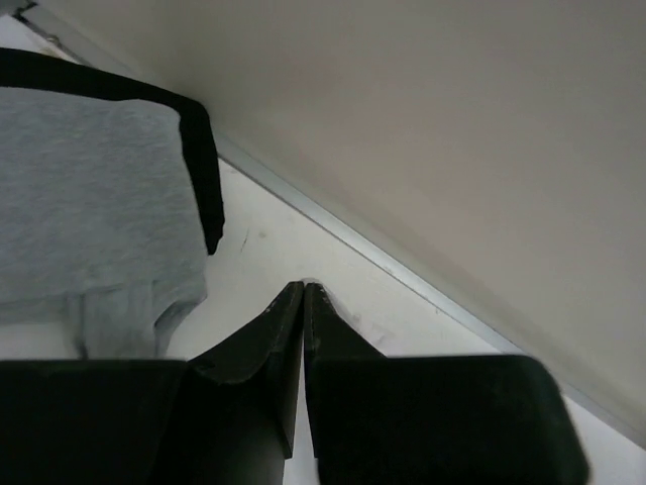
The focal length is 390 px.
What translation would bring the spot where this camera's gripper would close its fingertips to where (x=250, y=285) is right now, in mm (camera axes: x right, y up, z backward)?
(-54, -18, -211)

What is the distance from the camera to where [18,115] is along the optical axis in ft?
0.883

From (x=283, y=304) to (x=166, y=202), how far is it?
223mm

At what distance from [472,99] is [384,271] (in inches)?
8.11

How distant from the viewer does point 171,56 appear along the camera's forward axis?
0.380 m

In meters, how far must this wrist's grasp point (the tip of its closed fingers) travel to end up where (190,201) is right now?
0.201

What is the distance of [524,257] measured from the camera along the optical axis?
1.262 ft

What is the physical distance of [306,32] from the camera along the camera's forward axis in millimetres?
302

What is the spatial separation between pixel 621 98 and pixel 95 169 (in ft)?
1.175

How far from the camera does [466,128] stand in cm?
30.7

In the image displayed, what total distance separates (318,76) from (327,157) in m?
0.085

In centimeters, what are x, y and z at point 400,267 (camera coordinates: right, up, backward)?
(9.7, -2.2, -45.1)

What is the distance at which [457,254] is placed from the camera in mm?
424

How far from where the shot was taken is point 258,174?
41.9 cm

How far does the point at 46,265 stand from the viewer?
0.262 metres

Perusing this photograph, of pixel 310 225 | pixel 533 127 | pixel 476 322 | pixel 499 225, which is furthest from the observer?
pixel 476 322

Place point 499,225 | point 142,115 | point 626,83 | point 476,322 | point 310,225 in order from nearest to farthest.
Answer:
point 626,83, point 142,115, point 499,225, point 310,225, point 476,322

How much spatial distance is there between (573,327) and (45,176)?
522 millimetres

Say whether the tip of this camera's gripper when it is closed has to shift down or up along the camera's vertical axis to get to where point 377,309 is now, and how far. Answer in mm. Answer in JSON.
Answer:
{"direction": "down", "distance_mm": 48}

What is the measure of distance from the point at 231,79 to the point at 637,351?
20.02 inches

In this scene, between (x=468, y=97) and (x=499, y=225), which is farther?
(x=499, y=225)

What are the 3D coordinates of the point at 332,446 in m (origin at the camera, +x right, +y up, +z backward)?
(0.001, -0.015, -0.030)

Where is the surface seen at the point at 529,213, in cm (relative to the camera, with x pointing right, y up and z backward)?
(18.8, 3.0, -34.3)

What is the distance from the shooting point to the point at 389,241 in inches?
17.76

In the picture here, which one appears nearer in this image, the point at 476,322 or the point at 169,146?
the point at 169,146

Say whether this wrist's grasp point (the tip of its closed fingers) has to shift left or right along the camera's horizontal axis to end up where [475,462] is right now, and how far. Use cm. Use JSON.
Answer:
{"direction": "right", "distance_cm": 1.6}

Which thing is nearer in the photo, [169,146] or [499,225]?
[169,146]
